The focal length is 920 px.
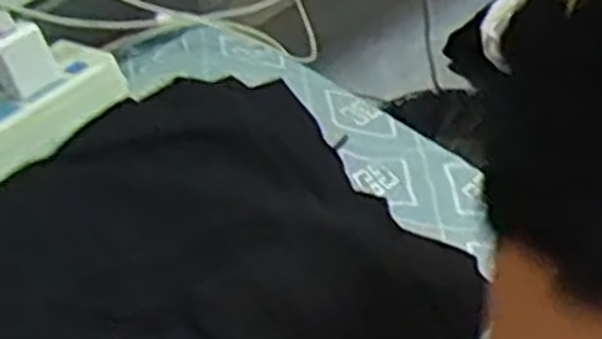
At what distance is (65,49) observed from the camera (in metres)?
0.807

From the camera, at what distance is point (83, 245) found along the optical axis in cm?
50.1

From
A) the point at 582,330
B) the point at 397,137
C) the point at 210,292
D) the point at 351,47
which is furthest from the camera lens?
the point at 351,47

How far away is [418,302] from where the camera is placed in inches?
20.01

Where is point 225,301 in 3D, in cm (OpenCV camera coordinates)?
(-4.1, 7.1, 49.1)

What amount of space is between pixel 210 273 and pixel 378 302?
0.309 feet

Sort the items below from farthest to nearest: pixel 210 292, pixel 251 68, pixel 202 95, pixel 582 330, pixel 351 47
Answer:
pixel 351 47 > pixel 251 68 > pixel 202 95 > pixel 210 292 > pixel 582 330

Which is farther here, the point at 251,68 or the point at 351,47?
the point at 351,47

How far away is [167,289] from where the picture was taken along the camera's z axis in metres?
0.489

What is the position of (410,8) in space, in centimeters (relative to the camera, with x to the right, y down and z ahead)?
(19.3, -28.4, 161.6)

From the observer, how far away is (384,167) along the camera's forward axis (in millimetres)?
706

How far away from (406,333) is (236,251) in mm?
104

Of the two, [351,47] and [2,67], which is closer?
[2,67]

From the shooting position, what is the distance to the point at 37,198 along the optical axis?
532mm

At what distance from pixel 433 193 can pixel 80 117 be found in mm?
296

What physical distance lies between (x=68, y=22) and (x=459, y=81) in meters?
0.973

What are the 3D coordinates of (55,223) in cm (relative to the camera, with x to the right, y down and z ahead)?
(-13.6, 3.0, 51.2)

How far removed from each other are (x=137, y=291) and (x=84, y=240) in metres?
0.043

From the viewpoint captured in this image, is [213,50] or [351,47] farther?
[351,47]

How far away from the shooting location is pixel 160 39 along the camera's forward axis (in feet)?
2.770

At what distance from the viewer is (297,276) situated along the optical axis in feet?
1.662

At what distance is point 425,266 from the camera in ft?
1.732

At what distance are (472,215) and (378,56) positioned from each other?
917 mm
